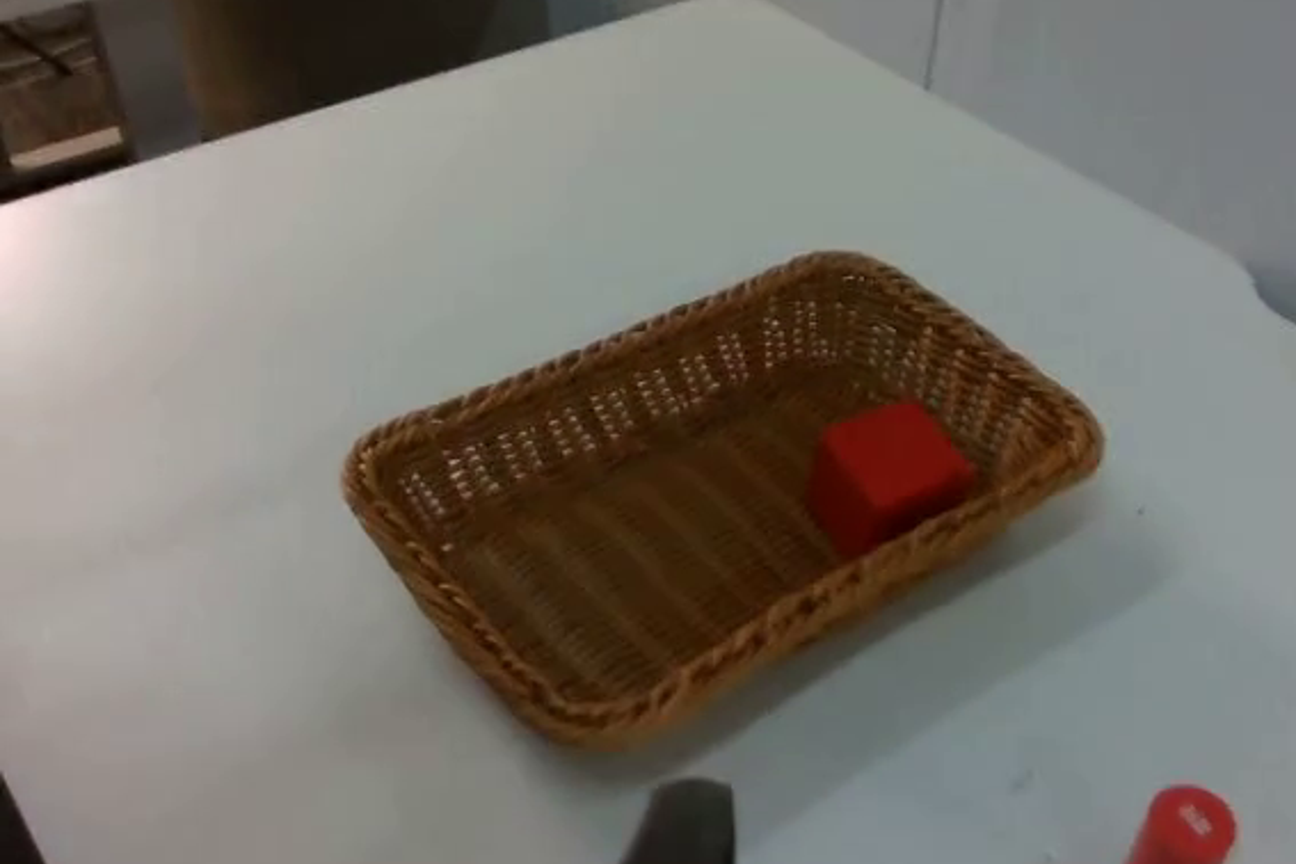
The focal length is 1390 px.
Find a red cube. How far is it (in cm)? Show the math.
Pixel: (885, 465)
Opposite edges: (810, 510), (944, 437)
Size in the image = √((944 - 810)² + (510 - 437)²) = 153 px
True size ≈ 6.9 cm
Depth = focal length · true size / size in the image = 1390 · 6.9 / 153 = 62.7 cm
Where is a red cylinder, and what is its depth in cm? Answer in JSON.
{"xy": [1185, 837], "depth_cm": 46.0}
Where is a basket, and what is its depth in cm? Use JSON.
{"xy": [590, 517], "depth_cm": 62.6}
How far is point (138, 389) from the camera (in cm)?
70.5
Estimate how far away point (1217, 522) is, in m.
0.657
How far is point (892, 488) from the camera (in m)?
0.573
